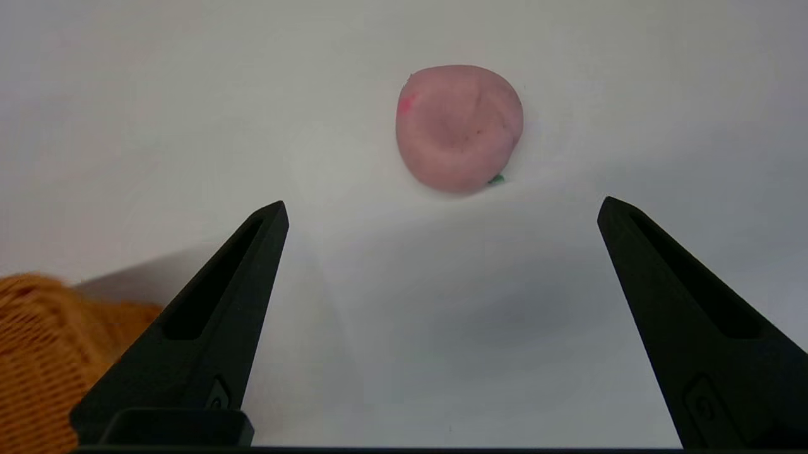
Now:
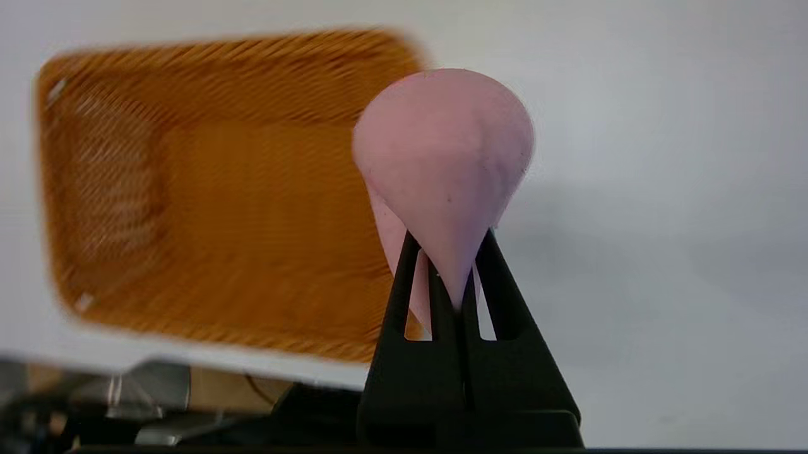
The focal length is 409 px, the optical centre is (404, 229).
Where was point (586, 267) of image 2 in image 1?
[408, 395]
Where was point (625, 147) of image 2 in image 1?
[397, 259]
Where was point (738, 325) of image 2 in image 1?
[574, 404]
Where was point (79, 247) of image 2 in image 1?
out of view
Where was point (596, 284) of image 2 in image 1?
[425, 409]
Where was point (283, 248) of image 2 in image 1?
out of view
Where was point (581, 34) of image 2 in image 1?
[308, 156]
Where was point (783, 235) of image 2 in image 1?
[576, 301]
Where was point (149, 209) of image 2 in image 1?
out of view
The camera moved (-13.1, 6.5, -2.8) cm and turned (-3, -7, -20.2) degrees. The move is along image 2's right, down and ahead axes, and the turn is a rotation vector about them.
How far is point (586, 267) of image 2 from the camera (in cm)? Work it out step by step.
Same point in image 1: (408, 395)
Lens distortion: small
With the camera's turn undone = (408, 395) rotated by (3, 7, 20.2) degrees = (404, 371)
Parallax in x = 404 − 586 = -182 px
Pixels from centre = 404 − 404 = 0 px
Depth = (focal length × move right − pixels from centre × move ahead) / parallax = (409 × (-13.1) − 0 × (-2.8)) / (-182) = (-5357.9 − 0) / (-182) = -5357.9 / (-182) = 29.4 cm
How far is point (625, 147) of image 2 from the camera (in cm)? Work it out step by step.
Same point in image 1: (397, 259)
Lens distortion: small
With the camera's turn undone = (397, 259) rotated by (3, 7, 20.2) degrees = (440, 242)
Parallax in x = 440 − 625 = -185 px
Pixels from centre = 440 − 404 = 36 px
Depth = (focal length × move right − pixels from centre × move ahead) / parallax = (409 × (-13.1) − 36 × (-2.8)) / (-185) = (-5357.9 − (-100.8)) / (-185) = -5257.1 / (-185) = 28.4 cm
